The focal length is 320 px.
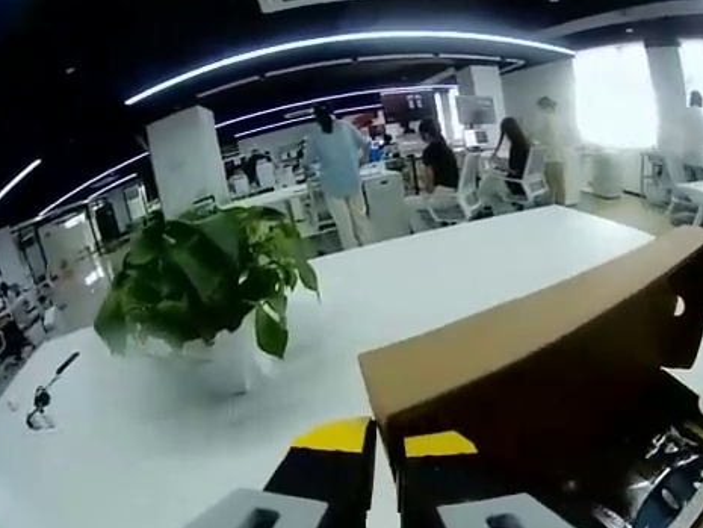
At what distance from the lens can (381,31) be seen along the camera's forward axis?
330.4 centimetres

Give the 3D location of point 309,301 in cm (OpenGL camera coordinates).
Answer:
(-10.0, -8.9, -74.5)

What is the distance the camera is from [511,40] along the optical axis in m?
3.345

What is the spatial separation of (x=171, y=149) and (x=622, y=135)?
712.4 cm

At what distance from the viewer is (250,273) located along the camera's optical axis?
0.434m

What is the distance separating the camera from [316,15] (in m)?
2.890

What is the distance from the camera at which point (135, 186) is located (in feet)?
15.585

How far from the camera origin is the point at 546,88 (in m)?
4.189

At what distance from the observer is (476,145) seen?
3.367 m

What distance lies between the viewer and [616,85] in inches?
115.46

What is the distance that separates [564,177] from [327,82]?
4445mm

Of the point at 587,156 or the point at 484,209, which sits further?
the point at 587,156

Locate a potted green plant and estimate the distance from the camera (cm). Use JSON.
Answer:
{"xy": [204, 280], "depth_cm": 34.0}

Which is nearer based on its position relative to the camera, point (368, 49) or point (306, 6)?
point (306, 6)

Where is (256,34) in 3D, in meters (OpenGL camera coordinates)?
(-1.214, 2.709, -2.943)

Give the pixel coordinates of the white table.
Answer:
(100, 481)

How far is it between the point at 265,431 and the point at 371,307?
1.132 feet

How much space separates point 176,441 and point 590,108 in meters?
5.751
